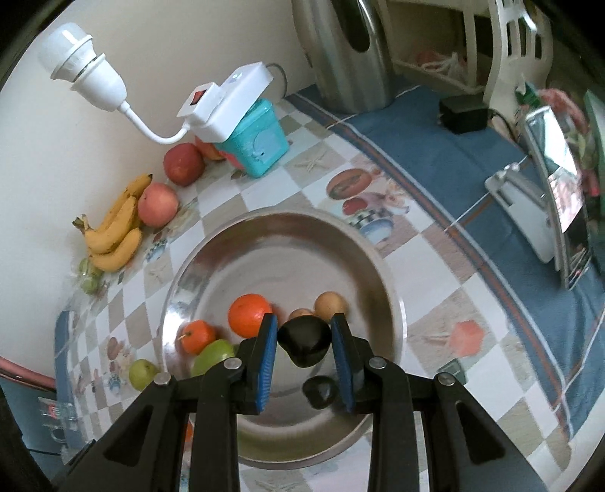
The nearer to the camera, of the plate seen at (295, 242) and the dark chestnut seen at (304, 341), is the dark chestnut.
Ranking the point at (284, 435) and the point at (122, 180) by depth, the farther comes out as the point at (122, 180).
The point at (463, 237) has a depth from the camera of 0.172m.
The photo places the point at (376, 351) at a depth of 0.156m.
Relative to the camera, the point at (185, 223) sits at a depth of 0.306m.
